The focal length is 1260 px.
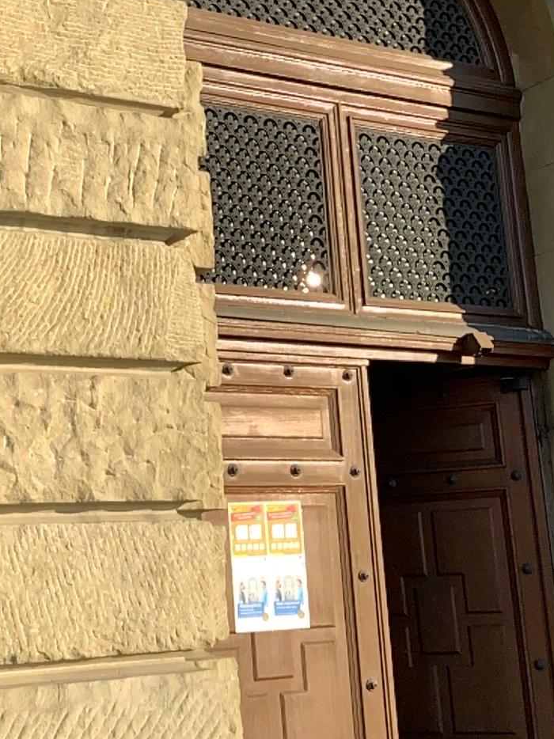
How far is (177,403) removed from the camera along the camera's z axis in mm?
4565

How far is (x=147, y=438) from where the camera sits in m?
4.50

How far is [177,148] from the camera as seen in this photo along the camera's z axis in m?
4.78

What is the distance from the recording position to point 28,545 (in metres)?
4.19

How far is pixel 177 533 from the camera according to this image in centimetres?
449

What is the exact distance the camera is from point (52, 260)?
14.5ft

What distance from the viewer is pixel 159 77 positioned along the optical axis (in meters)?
4.79

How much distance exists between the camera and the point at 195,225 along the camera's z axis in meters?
4.75
